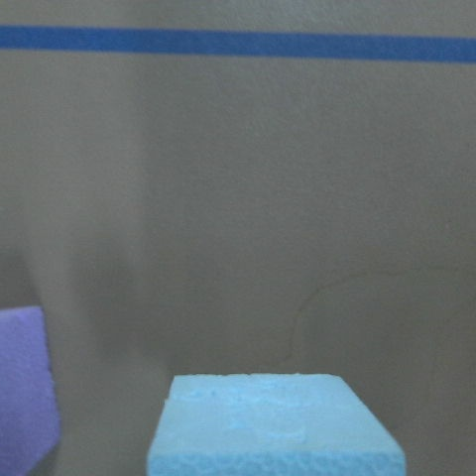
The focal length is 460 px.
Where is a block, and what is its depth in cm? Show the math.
Location: (258, 423)
Endpoints: (159, 424), (381, 424)
Apparent size = 381 - 159 = 222 px
Actual size: about 5.1 cm
Depth = focal length * actual size / apparent size = 460 * 5.1 / 222 = 10.6 cm
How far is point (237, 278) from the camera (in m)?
0.198
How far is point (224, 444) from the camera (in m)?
0.097
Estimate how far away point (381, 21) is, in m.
0.190
